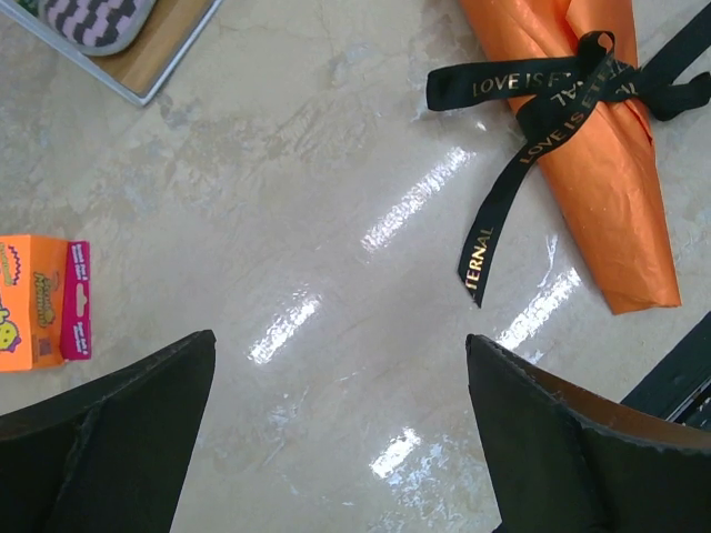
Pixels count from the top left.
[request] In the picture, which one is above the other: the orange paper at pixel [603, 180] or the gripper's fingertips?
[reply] the orange paper at pixel [603, 180]
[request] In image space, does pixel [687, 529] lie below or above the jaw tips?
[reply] below
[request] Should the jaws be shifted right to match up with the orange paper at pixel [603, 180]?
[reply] yes
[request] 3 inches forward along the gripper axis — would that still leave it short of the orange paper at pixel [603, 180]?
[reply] yes
